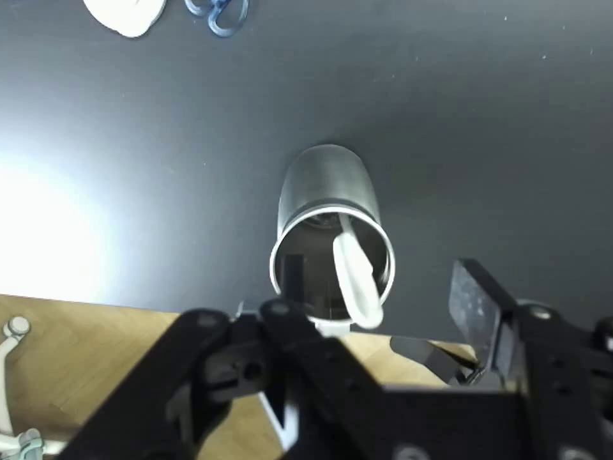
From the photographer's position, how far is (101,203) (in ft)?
1.795

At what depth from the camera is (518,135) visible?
510 millimetres

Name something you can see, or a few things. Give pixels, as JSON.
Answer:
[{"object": "brush", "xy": [357, 278]}]

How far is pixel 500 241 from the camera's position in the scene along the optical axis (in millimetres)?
551

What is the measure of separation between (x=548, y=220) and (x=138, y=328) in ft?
4.122

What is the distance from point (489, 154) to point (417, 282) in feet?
0.554

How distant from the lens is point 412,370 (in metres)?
1.458

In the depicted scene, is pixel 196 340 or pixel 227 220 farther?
pixel 227 220

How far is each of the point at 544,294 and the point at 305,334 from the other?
54.6 cm

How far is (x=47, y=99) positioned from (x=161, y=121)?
12.7 centimetres

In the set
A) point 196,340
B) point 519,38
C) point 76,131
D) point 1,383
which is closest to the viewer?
point 196,340

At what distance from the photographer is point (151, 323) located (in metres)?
1.449

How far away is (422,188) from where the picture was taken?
53.2 centimetres

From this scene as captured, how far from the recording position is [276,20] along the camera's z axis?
1.566ft

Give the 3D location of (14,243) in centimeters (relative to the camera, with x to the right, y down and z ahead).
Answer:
(-35.8, 1.7, 56.7)

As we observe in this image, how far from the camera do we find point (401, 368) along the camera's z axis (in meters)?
1.461

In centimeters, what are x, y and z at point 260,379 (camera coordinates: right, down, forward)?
(-1.2, 3.8, 11.9)
